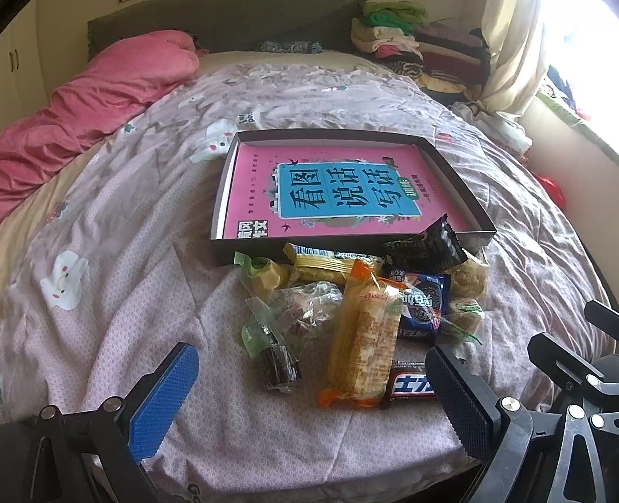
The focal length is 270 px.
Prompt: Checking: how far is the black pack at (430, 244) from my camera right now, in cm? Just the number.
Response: 21.4

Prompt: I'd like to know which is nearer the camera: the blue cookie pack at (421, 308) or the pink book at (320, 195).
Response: blue cookie pack

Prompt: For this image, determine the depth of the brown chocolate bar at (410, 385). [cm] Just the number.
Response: 17.2

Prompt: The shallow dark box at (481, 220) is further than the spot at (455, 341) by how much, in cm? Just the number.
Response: 6.9

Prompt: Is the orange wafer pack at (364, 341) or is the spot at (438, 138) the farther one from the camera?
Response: spot at (438, 138)

